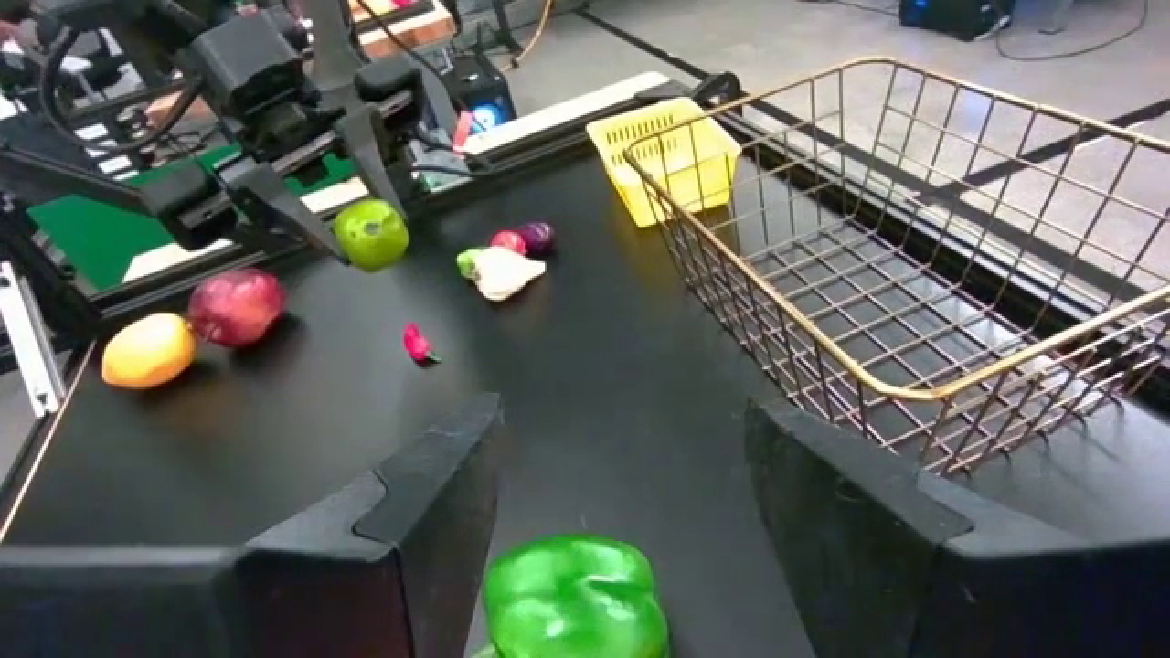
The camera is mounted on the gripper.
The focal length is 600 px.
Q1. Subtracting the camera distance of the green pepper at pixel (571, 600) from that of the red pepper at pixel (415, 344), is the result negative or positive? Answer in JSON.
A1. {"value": "positive"}

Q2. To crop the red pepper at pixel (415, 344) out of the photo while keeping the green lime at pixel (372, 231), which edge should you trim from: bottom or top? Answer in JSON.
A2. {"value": "bottom"}

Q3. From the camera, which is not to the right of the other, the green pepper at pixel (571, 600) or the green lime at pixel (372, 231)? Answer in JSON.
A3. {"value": "the green lime"}

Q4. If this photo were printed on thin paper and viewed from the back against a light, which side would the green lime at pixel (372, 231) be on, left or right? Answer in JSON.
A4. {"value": "right"}

